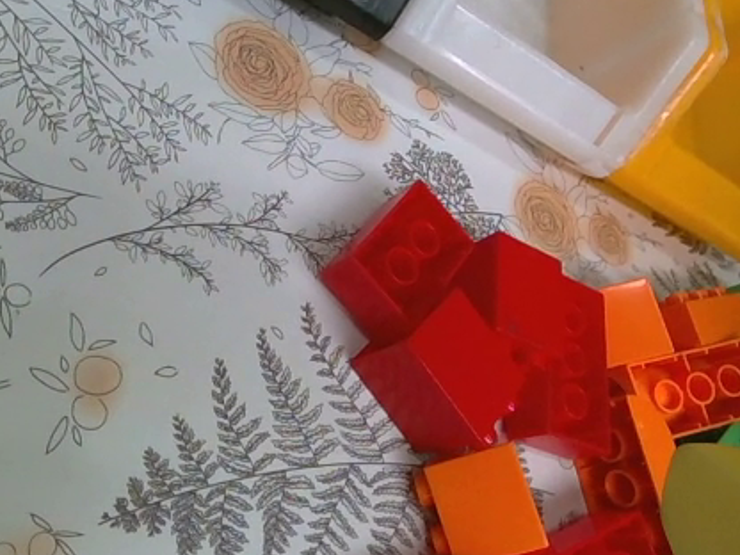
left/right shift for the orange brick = 5.1 cm to the right
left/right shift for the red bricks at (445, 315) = 4.1 cm to the right
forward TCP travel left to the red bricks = 11.5 cm
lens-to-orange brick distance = 21.1 cm
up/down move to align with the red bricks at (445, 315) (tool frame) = 4.9 cm down
